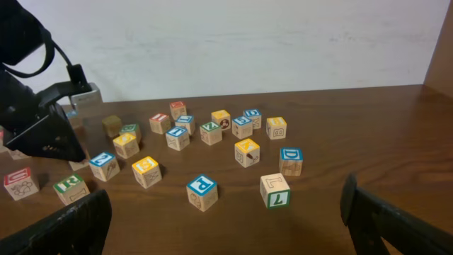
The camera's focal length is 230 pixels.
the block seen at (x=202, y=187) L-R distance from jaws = 3.0 cm left
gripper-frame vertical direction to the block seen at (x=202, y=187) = down
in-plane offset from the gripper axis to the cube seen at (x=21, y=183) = 29.2 cm left; 13.9 cm down
